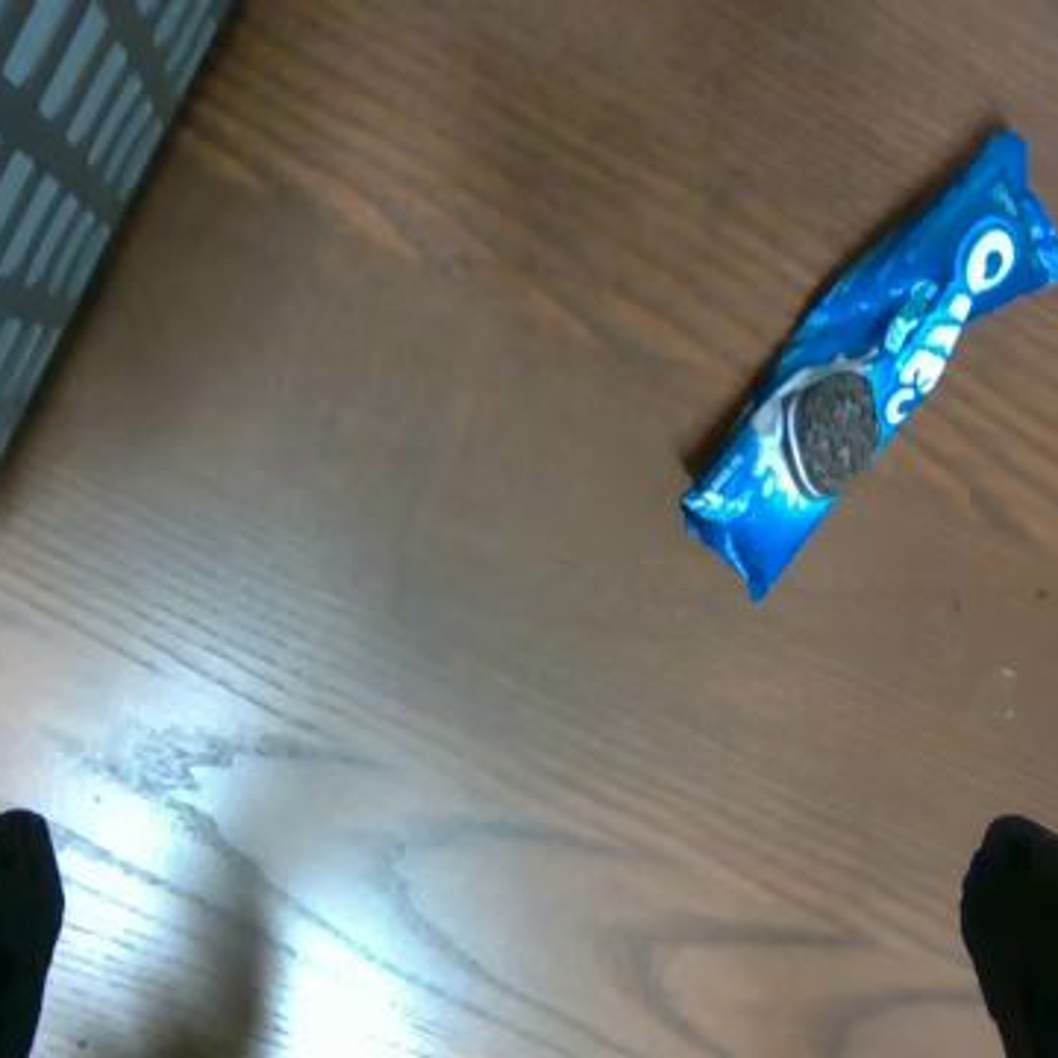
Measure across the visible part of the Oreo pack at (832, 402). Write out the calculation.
Actual size: about 17.8 cm
Edge pixels: (704, 538), (1032, 194)
Size in pixels = sqrt((1032 - 704)^2 + (538 - 194)^2) = 475 px
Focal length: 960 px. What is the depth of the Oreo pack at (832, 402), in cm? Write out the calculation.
Depth = focal length * actual size / size in pixels = 960 * 17.8 / 475 = 36.0 cm
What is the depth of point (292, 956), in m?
0.375
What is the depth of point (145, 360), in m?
0.348
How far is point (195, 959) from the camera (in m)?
0.371
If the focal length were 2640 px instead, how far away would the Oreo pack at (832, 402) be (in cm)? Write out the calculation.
Depth = focal length * actual size / size in pixels = 2640 * 17.8 / 475 = 98.9 cm
